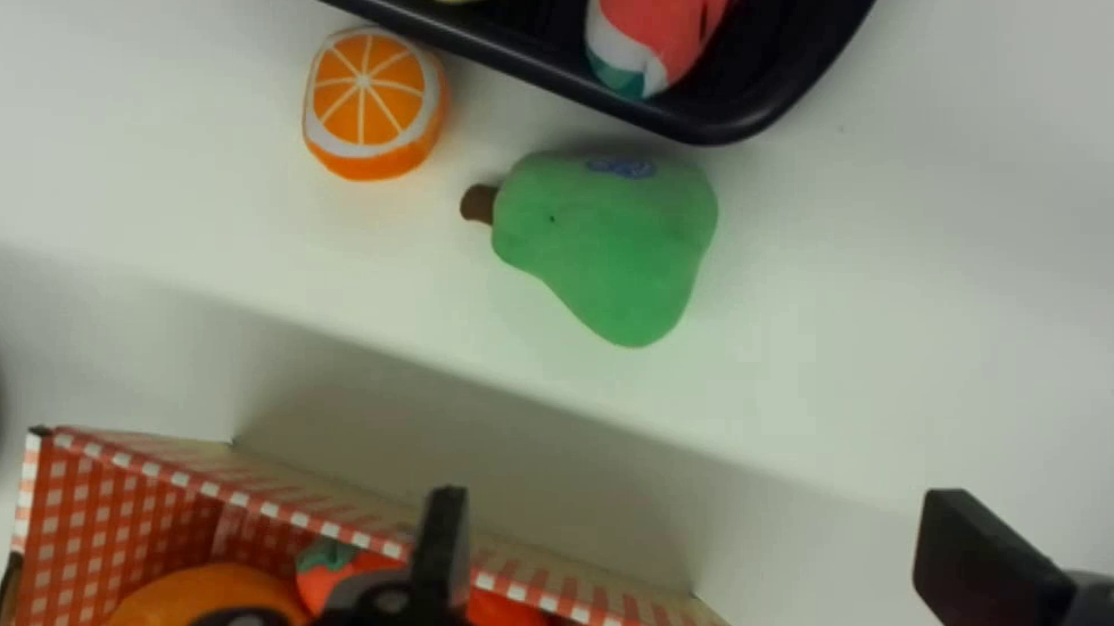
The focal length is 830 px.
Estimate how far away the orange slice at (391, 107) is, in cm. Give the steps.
True size ≈ 5.2 cm
Edge pixels: (305, 98), (447, 113)
Size in pixels = √((447 − 305)² + (113 − 98)²) = 143 px
Depth = focal length × true size / size in pixels = 830 × 5.2 / 143 = 30.2 cm
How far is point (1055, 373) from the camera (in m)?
0.32
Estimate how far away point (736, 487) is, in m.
0.35
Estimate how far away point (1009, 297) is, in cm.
31.7
